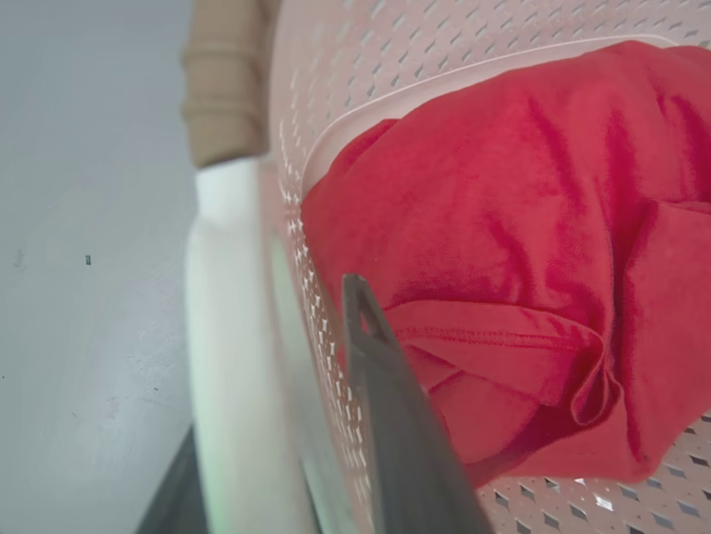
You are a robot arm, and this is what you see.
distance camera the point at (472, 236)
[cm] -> 20.0
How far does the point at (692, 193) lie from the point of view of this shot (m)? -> 0.224
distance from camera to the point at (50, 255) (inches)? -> 14.2
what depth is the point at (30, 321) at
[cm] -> 36.0
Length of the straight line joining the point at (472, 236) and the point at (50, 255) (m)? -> 0.395
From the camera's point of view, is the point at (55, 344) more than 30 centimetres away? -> Yes.
